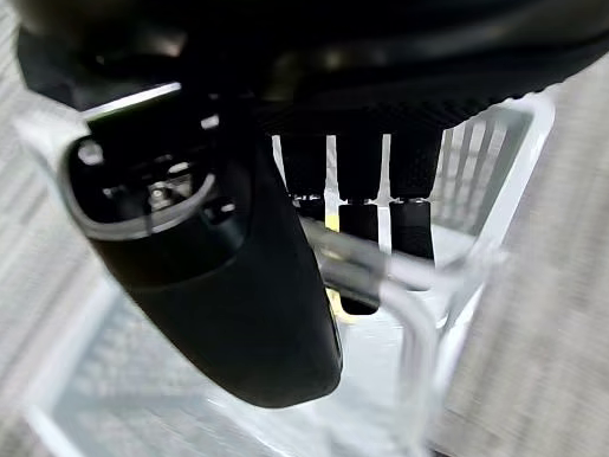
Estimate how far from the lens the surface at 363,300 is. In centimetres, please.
12
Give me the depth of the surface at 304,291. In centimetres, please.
7
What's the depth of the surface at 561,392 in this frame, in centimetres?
50
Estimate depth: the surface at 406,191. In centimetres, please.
12
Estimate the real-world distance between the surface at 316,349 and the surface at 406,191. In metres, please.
0.06
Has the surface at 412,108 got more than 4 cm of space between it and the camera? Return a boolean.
True
